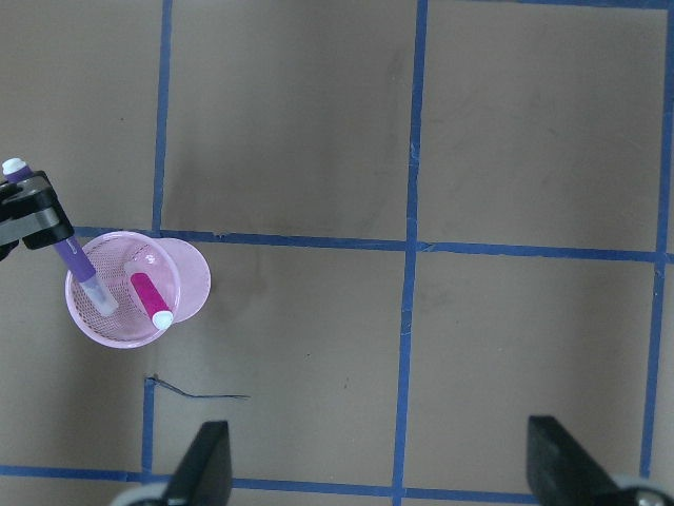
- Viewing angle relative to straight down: 2°
